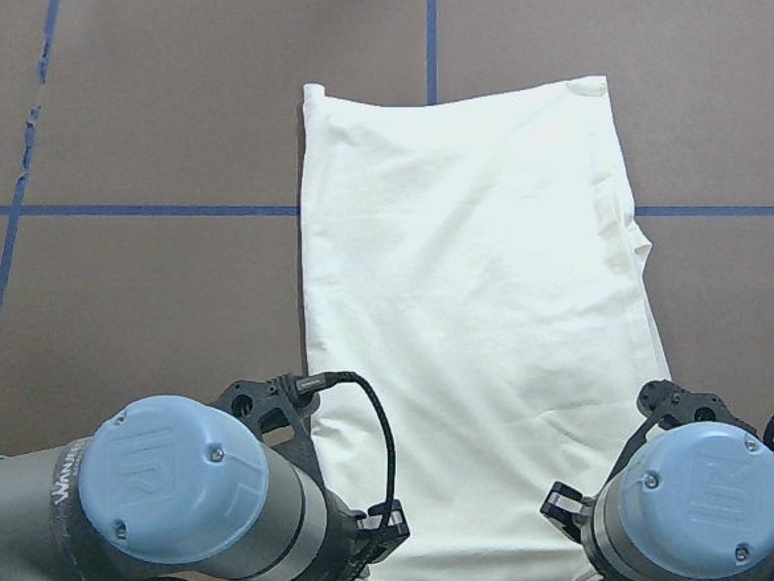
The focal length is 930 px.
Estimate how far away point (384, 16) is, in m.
0.981
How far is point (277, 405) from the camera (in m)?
0.600
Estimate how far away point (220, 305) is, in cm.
86.1
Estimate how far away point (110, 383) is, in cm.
83.3
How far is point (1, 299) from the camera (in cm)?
85.8
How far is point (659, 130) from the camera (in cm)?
93.4
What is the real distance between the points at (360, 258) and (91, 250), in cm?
25.8
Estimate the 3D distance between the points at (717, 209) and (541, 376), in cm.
24.6
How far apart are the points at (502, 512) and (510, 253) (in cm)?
24.5
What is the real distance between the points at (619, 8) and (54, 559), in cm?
78.9
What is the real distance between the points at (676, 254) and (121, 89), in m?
0.581
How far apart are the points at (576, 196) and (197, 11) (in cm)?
44.9
